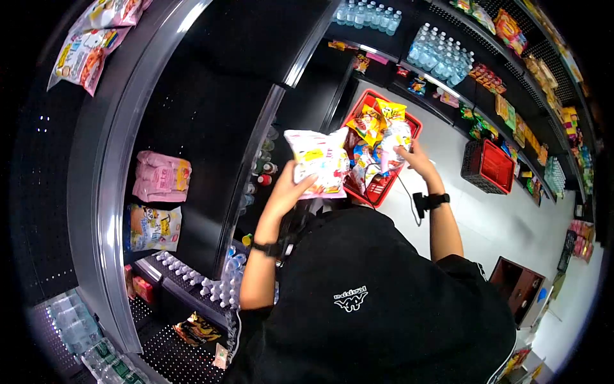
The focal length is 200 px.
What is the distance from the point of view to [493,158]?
1058 millimetres

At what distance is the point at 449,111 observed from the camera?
4.219 feet

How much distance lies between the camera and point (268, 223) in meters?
0.41

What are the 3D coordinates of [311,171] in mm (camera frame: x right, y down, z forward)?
(1, -62, 428)

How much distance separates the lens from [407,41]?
1.02m

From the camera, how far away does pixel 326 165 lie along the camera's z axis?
42.5cm

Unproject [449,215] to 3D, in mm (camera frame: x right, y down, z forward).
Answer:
(332, 38, 385)

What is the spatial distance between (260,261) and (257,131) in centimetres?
37.1

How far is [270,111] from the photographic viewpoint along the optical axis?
54.3 centimetres

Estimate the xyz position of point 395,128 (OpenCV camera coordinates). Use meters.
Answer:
(0.240, -0.200, 0.491)

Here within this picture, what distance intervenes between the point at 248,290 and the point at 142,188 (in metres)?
0.38

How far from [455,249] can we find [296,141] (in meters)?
0.44

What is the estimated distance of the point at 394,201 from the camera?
138.3 centimetres

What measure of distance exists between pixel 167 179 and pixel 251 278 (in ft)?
1.21

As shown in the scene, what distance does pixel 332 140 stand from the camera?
1.340 ft

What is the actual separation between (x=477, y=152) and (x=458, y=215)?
583mm

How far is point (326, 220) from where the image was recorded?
50.5 cm
